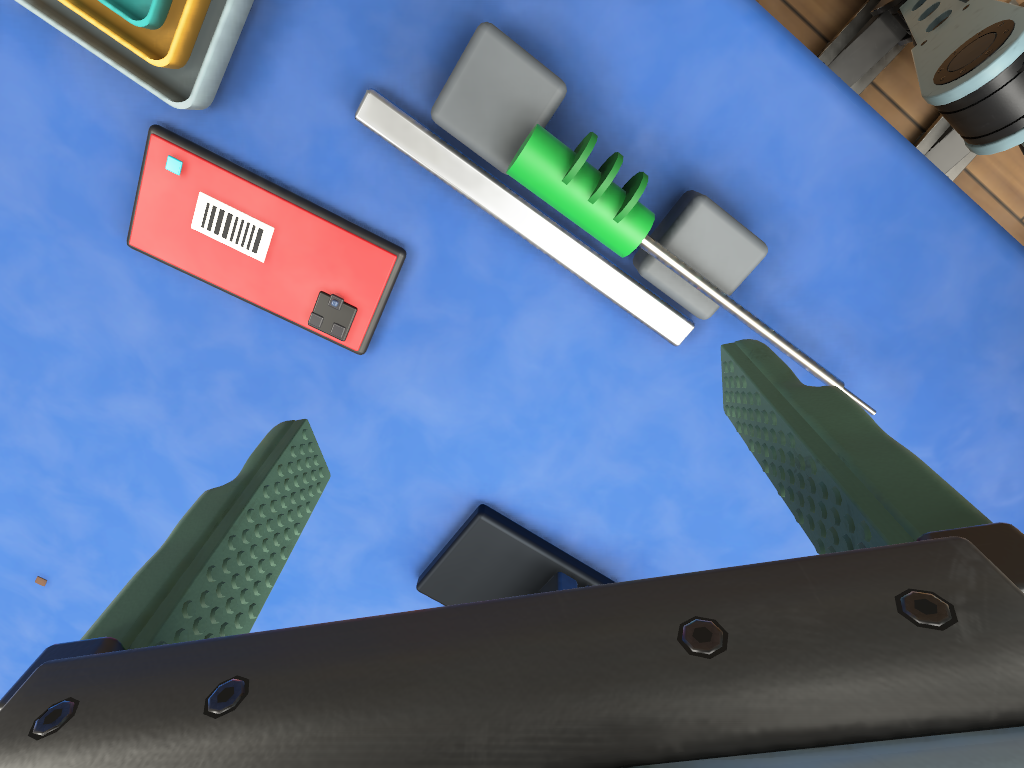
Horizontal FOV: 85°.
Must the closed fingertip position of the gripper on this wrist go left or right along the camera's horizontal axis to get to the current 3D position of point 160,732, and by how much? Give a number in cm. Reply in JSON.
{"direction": "left", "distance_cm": 3.7}

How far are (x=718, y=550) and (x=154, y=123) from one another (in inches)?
17.44

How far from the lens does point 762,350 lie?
5.24 inches

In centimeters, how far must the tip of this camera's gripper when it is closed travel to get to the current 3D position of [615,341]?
20.3

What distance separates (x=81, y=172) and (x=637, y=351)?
337 mm

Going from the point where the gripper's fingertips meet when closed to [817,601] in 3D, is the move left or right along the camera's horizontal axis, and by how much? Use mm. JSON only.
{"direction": "right", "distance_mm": 30}

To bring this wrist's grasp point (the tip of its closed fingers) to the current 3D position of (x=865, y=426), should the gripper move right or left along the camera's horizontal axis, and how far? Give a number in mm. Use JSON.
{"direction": "right", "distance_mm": 63}

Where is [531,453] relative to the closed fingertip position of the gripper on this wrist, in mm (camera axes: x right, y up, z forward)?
(13, -39, 227)

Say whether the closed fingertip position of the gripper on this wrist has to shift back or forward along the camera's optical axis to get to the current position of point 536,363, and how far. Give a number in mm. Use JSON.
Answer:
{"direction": "forward", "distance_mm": 199}

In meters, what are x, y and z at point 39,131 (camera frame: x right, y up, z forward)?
(-0.261, 0.139, 0.310)

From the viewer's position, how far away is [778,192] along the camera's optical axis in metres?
0.30

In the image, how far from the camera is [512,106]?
0.27m

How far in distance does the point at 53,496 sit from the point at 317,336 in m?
0.25

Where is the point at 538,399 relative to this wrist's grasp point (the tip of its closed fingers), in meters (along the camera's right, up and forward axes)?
(0.017, -0.002, 0.209)

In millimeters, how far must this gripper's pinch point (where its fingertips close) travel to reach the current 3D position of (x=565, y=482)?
245

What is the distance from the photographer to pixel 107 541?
43.2cm

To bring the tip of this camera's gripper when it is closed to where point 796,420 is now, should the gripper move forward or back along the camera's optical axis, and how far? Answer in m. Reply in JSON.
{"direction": "back", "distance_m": 0.046}

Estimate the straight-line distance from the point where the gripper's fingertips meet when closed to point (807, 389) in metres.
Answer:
0.07

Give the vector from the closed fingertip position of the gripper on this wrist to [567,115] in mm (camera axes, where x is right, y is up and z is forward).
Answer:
(29, 148, 140)

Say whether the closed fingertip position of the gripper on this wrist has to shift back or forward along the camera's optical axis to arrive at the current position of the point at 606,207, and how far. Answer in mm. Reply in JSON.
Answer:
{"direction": "forward", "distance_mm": 108}
